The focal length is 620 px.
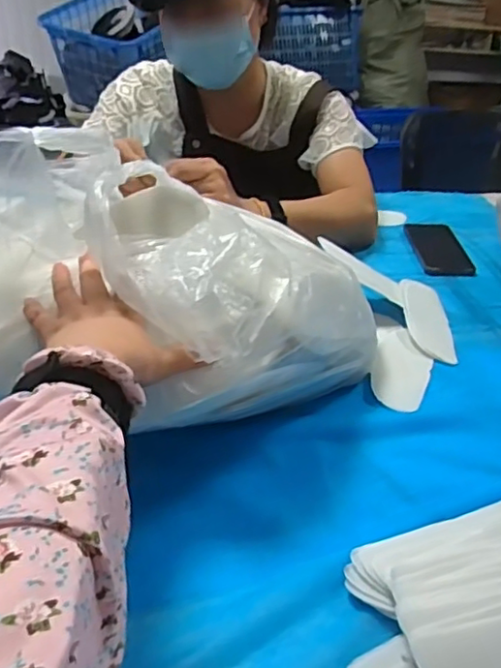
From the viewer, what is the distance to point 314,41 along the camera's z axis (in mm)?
2667

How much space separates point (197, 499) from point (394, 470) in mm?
173

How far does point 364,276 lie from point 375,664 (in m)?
0.475

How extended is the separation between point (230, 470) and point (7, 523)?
0.317 meters

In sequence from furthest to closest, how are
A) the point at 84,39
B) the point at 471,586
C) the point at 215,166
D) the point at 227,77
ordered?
the point at 84,39 > the point at 227,77 > the point at 215,166 > the point at 471,586

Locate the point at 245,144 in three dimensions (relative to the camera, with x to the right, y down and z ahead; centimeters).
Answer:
(-0.5, -30.5, 100.7)

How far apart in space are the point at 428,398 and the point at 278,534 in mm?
232

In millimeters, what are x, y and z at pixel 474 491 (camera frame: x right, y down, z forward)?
(195, 137, 523)

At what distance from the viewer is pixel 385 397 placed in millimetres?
623

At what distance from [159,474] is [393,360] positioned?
0.949 ft

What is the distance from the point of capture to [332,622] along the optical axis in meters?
0.428

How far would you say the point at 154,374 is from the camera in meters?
0.452

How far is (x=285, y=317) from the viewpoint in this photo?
499 millimetres

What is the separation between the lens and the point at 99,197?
1.587 feet

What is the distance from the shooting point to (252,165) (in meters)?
1.022

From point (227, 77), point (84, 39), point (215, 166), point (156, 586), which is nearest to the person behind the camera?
point (156, 586)

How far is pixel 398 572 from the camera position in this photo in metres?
0.419

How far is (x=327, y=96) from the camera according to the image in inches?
39.14

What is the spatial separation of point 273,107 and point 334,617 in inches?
31.64

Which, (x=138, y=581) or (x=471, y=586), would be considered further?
(x=138, y=581)

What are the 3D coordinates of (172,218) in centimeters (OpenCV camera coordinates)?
(-7.0, -10.7, 58.3)

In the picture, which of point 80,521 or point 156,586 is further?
point 156,586

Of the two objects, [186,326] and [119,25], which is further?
[119,25]
